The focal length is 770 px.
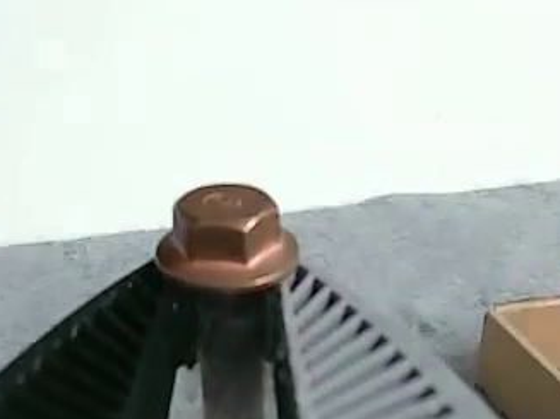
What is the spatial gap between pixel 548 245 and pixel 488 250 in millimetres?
46

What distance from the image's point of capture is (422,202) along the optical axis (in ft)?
1.95

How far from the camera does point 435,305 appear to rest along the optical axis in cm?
45.2

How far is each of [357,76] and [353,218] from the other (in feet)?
0.33

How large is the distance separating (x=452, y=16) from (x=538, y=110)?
5.06 inches

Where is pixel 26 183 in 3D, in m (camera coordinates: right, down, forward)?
(-0.151, -0.015, 0.451)

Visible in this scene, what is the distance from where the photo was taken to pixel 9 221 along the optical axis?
45.6 cm

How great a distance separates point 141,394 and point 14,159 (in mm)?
374

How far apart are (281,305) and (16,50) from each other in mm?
365

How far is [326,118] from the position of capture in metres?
0.54

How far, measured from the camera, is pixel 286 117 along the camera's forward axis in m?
0.52

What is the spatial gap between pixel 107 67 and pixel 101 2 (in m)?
0.04

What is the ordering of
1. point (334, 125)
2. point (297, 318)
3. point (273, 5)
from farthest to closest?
point (334, 125) → point (273, 5) → point (297, 318)

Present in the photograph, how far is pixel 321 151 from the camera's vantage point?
0.55 m

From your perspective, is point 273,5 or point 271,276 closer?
point 271,276

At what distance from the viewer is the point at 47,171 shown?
455mm

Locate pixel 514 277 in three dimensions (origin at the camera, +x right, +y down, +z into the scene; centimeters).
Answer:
(14.5, 4.2, 49.6)

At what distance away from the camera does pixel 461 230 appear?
0.56 meters

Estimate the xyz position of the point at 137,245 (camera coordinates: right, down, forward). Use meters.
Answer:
(-0.089, 0.023, 0.481)

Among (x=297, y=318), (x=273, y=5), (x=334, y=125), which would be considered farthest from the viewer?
(x=334, y=125)

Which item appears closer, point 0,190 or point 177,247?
point 177,247

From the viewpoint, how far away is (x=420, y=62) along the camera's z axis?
0.56 meters

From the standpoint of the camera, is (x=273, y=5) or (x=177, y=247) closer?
(x=177, y=247)
